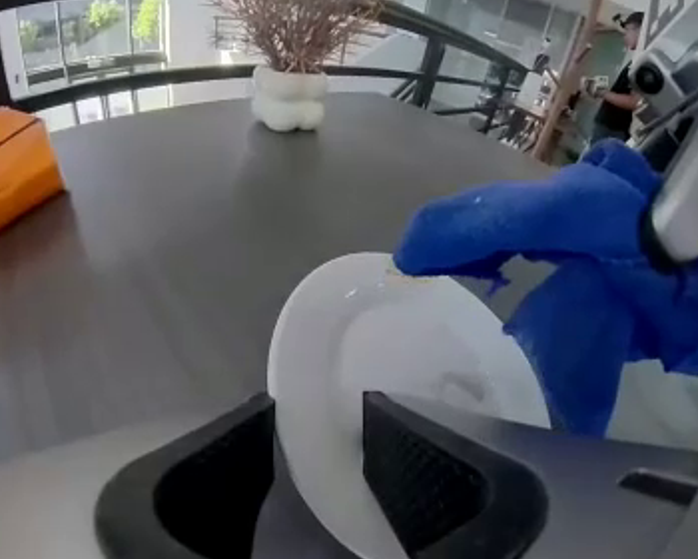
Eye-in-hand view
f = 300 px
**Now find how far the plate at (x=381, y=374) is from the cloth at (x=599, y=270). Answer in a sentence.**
My estimate is 98 millimetres.

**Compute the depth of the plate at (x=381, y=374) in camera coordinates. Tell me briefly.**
137 millimetres or so.

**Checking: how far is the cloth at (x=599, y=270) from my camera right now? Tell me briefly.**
97 millimetres from the camera.

